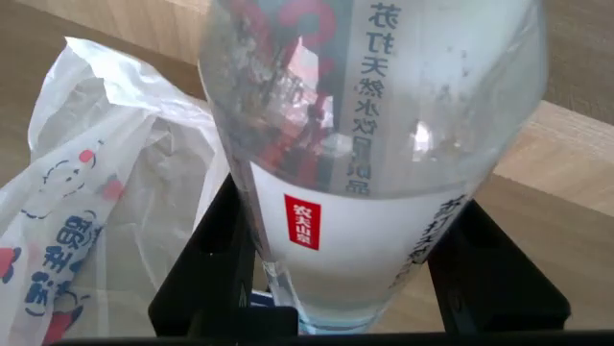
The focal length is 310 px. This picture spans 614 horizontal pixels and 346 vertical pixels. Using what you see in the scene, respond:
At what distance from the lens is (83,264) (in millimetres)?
327

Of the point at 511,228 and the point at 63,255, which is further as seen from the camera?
the point at 511,228

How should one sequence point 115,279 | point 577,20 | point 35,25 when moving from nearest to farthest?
1. point 577,20
2. point 115,279
3. point 35,25

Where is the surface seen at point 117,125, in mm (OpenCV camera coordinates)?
(-210, -51, 345)

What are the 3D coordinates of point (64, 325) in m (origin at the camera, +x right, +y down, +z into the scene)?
(-0.237, 0.151, 0.303)

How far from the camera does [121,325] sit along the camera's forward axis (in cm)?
31.2

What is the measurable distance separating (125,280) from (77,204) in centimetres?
9.5

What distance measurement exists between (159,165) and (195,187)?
51mm

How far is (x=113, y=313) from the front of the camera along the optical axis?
0.316 m

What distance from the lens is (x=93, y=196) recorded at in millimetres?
344

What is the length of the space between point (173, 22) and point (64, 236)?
0.261 m

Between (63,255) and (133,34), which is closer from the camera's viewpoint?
(63,255)

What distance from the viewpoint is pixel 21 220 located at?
28.4cm

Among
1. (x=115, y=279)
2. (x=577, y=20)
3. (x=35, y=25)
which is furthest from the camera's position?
(x=35, y=25)

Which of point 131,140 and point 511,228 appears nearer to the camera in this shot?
point 131,140

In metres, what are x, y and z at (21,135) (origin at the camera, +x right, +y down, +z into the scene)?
(-0.349, -0.043, 0.378)

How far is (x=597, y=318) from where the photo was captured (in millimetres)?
424

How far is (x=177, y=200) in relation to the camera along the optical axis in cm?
35.2

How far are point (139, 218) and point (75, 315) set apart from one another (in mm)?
109

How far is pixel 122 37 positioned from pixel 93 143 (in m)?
0.167

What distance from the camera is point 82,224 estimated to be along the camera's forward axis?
1.088 feet

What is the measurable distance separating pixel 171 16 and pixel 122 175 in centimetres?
19.0

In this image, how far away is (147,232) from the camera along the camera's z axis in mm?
341
